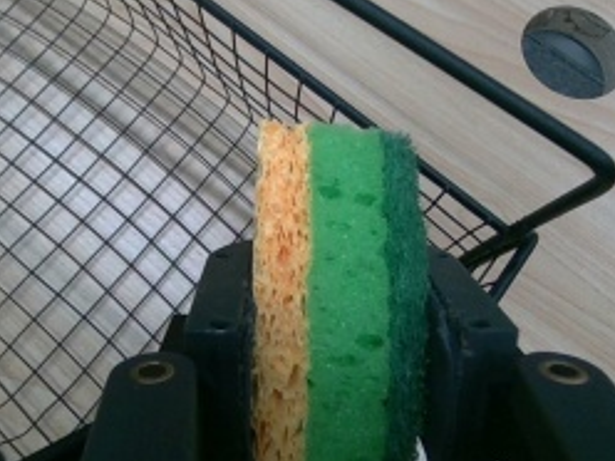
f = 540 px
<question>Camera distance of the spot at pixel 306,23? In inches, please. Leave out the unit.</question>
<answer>9.7</answer>
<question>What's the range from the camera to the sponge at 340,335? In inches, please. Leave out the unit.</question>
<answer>3.0</answer>
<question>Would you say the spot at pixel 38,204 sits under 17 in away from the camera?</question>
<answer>yes</answer>
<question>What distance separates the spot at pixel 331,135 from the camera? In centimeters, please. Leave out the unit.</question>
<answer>9.0</answer>
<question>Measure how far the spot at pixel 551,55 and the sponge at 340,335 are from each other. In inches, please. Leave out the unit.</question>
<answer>10.2</answer>
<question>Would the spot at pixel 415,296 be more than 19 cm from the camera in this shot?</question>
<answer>no</answer>
